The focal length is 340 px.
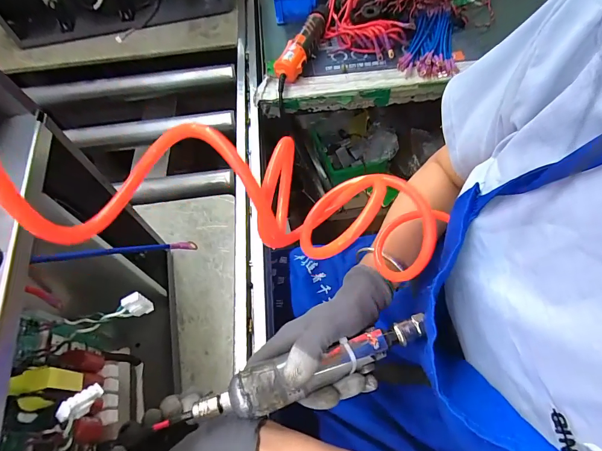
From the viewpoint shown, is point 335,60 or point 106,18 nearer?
point 335,60

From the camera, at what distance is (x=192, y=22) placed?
82.7 centimetres

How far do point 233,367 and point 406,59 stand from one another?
600mm

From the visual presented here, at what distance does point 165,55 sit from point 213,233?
504 mm

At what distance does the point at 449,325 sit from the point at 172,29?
0.888 metres

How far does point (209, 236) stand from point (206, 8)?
0.675 metres

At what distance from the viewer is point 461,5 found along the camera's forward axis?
2.374 feet

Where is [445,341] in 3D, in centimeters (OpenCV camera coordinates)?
(12.6, 10.1, 28.7)

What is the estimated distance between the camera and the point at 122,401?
0.358m

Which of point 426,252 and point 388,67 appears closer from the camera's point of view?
point 426,252

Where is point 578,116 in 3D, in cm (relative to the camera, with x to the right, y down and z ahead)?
(14.8, -5.8, 17.3)

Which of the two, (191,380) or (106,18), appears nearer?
(191,380)

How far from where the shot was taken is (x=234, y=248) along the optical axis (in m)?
0.496

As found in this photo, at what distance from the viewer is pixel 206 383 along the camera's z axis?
398mm

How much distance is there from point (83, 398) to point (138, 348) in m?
0.229

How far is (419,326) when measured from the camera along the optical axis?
319 millimetres

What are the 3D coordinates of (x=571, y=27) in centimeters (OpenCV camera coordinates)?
(15.3, -11.1, 18.5)

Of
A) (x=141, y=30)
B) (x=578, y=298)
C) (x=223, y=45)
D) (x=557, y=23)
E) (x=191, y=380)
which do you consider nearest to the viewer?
(x=578, y=298)

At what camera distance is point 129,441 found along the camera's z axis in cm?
31.1

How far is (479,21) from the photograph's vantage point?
700mm

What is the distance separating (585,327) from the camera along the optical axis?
0.166m

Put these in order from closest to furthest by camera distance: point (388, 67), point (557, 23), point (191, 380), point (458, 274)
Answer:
point (557, 23)
point (458, 274)
point (191, 380)
point (388, 67)

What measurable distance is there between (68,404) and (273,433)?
0.556 ft
